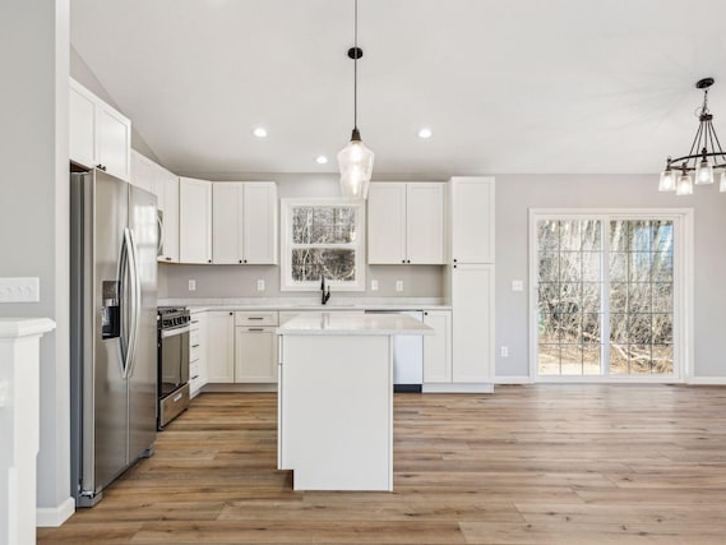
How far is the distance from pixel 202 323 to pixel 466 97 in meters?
3.23

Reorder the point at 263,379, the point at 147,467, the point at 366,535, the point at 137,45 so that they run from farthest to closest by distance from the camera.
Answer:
the point at 263,379
the point at 137,45
the point at 147,467
the point at 366,535

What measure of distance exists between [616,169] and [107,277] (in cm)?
509

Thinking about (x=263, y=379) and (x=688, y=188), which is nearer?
(x=688, y=188)

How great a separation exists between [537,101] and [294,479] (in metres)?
3.49

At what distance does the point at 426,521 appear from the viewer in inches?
83.0

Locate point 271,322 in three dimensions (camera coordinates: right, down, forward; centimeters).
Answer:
(-95, 51, 454)

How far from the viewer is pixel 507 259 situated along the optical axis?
5050 millimetres

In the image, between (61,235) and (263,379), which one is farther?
(263,379)

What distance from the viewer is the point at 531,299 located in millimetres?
5013

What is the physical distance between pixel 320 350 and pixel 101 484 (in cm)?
134

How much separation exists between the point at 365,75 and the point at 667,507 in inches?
133

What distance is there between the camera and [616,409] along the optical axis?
4.02 m

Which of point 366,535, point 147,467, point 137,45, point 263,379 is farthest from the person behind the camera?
point 263,379

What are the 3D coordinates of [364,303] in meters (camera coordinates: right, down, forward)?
(0.01, 0.35, 5.01)

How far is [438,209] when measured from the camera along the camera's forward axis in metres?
4.85

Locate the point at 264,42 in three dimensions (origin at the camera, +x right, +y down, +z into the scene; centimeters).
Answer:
(-71, -166, 319)

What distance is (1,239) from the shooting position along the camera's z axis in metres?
2.02

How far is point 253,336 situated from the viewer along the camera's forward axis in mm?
4532

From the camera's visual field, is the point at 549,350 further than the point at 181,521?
Yes

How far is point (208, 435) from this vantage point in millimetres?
3238

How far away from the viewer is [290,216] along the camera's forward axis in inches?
201

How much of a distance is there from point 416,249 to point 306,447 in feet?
9.52
